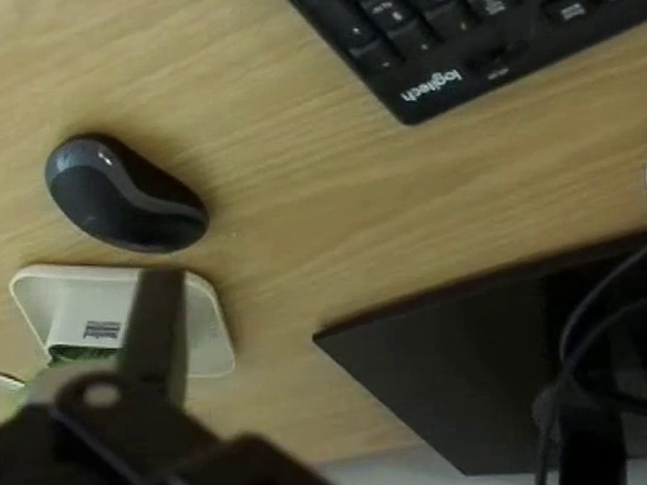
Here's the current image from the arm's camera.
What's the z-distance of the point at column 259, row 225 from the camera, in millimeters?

566

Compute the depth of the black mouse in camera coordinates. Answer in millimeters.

509

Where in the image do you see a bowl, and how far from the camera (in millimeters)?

bowl not visible

